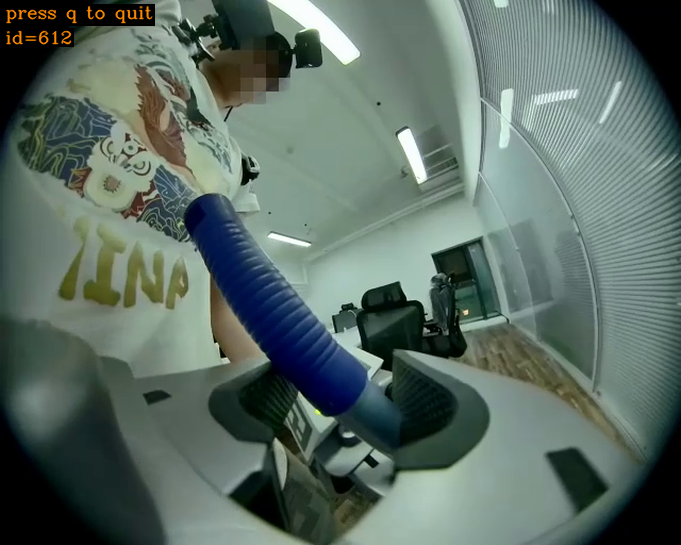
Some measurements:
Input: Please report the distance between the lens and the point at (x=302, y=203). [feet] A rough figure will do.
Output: approximately 11 feet
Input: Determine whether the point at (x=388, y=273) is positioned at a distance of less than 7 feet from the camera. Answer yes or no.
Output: no
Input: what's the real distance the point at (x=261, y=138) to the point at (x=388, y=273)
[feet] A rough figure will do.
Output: approximately 12 feet
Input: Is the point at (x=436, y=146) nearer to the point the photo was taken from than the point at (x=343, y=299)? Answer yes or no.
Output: yes
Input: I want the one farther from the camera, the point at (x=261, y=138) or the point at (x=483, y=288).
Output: the point at (x=483, y=288)
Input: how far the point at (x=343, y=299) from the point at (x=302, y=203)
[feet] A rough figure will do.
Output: approximately 9 feet
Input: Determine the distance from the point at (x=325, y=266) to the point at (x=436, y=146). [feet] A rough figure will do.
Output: approximately 14 feet
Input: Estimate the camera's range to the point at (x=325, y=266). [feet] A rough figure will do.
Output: approximately 16 feet
